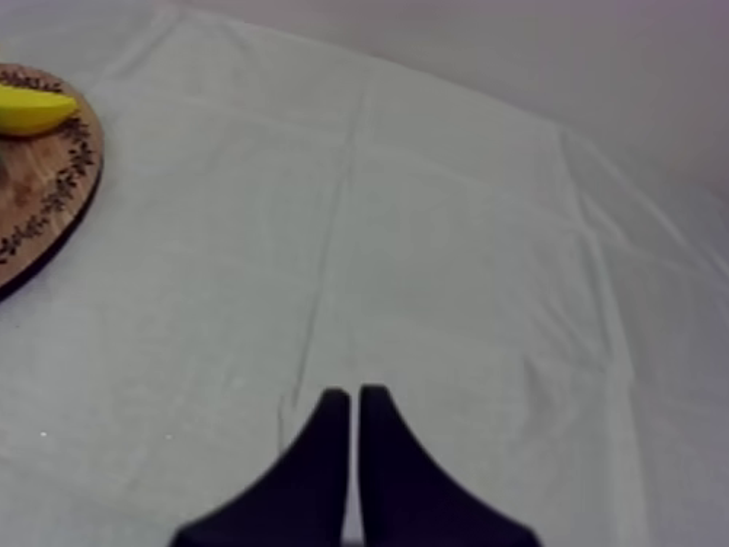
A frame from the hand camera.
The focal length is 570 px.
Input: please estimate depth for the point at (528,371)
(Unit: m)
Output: 0.341 m
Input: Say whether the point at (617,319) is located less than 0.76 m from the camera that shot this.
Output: yes
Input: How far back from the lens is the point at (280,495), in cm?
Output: 6.7 cm
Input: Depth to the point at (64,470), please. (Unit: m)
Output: 0.232 m
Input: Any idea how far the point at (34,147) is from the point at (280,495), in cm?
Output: 39.9 cm
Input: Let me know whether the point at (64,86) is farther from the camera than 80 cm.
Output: no
